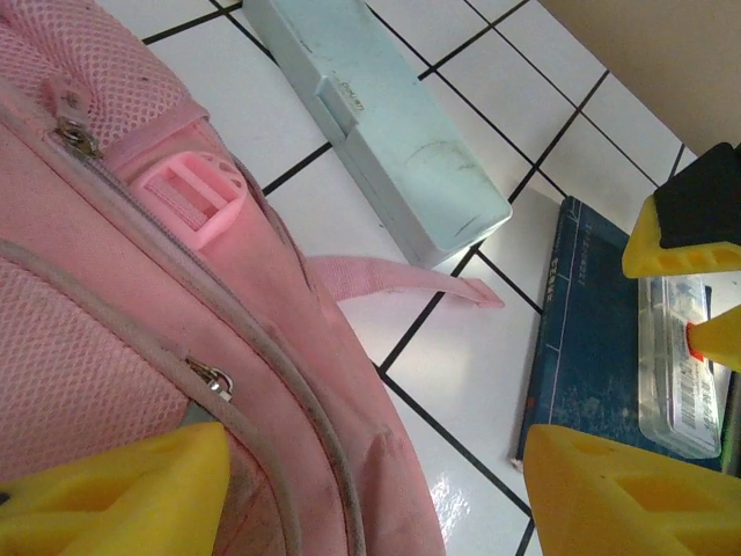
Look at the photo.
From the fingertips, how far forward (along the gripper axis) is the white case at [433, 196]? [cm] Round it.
16 cm
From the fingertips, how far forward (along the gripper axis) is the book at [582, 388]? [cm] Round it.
13 cm
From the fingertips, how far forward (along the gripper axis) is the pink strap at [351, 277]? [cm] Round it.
13 cm
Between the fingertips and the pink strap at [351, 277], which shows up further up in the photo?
The pink strap at [351, 277]
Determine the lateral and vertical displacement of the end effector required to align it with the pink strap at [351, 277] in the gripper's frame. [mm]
10 mm left / 25 mm down
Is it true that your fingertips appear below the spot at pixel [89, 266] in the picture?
Yes
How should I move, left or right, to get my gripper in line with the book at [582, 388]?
Right
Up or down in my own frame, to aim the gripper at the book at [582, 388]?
Down
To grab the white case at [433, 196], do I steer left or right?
Right
